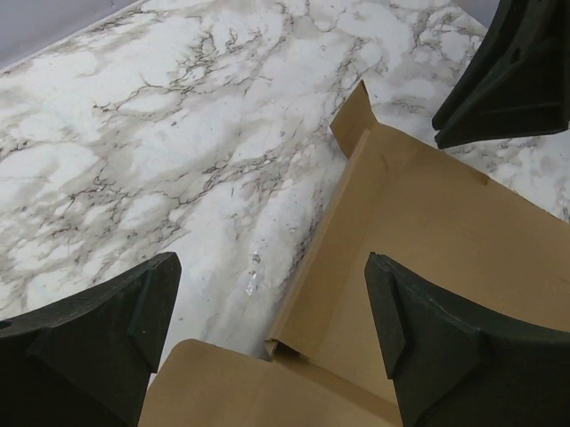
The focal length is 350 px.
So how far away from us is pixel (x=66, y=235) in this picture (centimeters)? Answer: 27.8
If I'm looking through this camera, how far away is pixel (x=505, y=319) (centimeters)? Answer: 7.9
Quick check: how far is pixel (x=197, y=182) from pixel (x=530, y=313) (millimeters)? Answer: 333
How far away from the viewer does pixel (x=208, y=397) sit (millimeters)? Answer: 196
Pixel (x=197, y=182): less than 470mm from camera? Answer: yes
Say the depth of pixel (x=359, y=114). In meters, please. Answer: 0.329
